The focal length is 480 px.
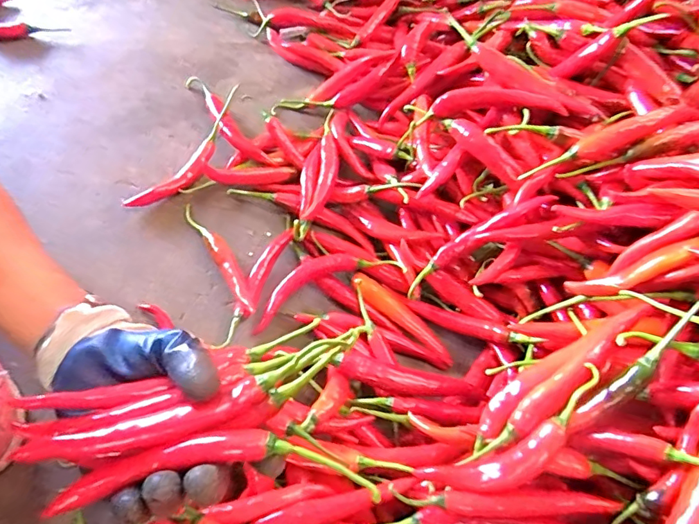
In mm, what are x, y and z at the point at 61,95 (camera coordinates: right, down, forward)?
(-336, -194, 562)

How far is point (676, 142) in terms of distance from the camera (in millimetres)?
359

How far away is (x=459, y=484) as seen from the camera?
12.10 inches

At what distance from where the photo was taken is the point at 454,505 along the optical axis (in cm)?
30.3

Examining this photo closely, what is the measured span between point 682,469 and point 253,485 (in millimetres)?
273

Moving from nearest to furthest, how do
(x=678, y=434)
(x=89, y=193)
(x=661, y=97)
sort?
(x=678, y=434), (x=661, y=97), (x=89, y=193)

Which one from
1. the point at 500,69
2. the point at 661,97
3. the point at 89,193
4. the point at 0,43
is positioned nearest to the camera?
the point at 661,97

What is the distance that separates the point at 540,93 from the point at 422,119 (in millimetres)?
105

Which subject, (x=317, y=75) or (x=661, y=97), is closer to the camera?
(x=661, y=97)

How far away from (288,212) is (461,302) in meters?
0.197

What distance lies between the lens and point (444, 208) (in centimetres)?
45.2

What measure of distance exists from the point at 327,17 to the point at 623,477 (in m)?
0.610

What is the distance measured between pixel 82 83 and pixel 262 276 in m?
0.346

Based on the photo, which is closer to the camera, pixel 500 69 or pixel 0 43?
pixel 500 69

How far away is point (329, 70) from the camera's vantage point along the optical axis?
60.8 cm

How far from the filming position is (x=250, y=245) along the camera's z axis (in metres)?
0.482

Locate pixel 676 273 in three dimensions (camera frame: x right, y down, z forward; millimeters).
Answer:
(215, 8, 317)

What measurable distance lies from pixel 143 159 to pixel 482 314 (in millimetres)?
390

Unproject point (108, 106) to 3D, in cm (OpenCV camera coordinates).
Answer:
(-28.1, -18.2, 56.1)

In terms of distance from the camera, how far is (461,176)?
45.9 centimetres

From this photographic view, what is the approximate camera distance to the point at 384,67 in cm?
56.7

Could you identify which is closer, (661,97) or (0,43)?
(661,97)

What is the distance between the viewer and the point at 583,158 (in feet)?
1.223
